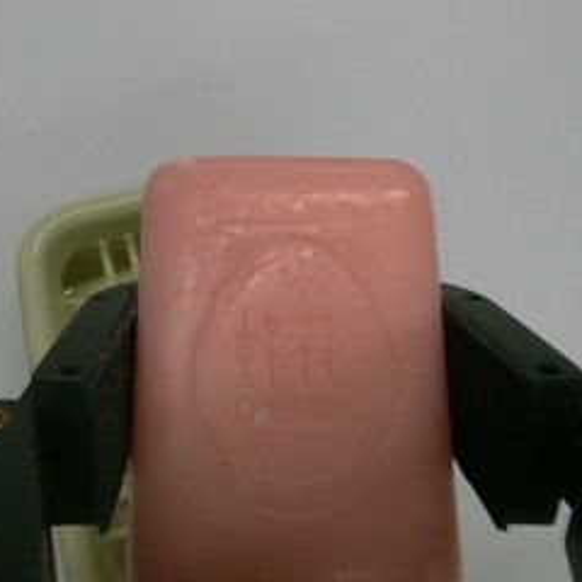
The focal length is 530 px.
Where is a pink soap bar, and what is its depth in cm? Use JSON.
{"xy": [294, 483], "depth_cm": 7.6}
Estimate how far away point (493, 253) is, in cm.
19.4
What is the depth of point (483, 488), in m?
0.077
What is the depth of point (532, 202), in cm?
20.2
